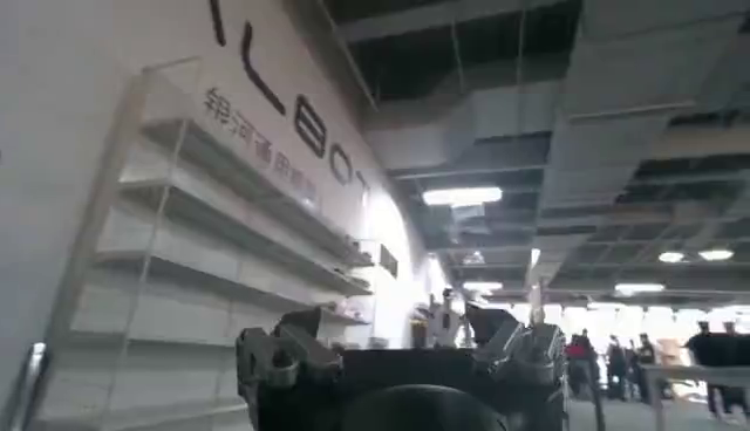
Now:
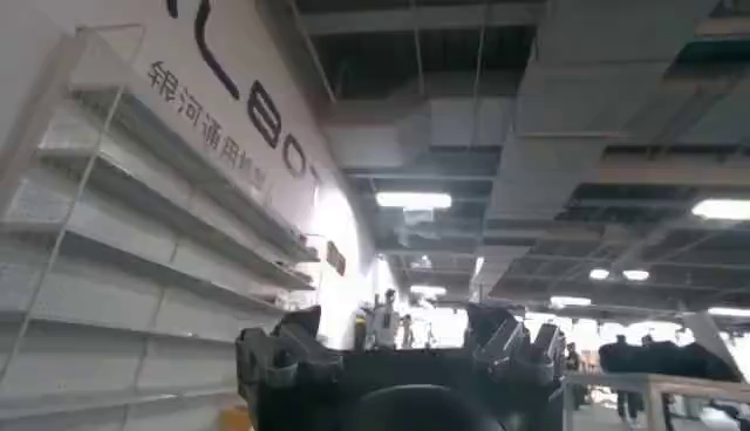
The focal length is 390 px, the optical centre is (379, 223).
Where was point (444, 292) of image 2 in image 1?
[500, 287]
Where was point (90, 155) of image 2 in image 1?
[165, 184]
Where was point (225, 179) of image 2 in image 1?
[282, 194]
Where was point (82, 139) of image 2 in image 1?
[156, 171]
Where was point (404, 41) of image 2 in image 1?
[442, 37]
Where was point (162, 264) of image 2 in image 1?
[230, 279]
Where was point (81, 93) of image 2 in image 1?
[151, 128]
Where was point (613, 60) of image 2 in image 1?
[672, 25]
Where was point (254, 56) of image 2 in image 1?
[297, 72]
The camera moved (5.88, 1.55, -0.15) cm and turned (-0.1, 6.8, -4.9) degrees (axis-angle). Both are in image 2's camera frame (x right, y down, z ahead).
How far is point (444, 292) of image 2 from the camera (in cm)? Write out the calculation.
In image 1: (500, 287)
Lens distortion: small
Without the rotation = (500, 287) rotated by (0.1, -6.8, 4.9) degrees = (445, 292)
Disparity in x = 445 − 444 = 1 px, too small to triangulate
Depth ≈ 854.3 cm
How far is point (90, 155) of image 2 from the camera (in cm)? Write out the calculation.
In image 1: (165, 184)
Lens distortion: small
Without the rotation = (165, 184) rotated by (0.1, -6.8, 4.9) degrees = (105, 159)
Disparity in x = 105 − 90 = 15 px
Pixels from centre = 105 − 379 = -274 px
Depth = (focal length × move right − pixels from centre × move ahead) ÷ disparity = (390 × 5.88 − (-274) × (-0.15)) ÷ 15 = (2293.2 − 41.1) ÷ 15 = 2252.1 ÷ 15 = 150.1 cm
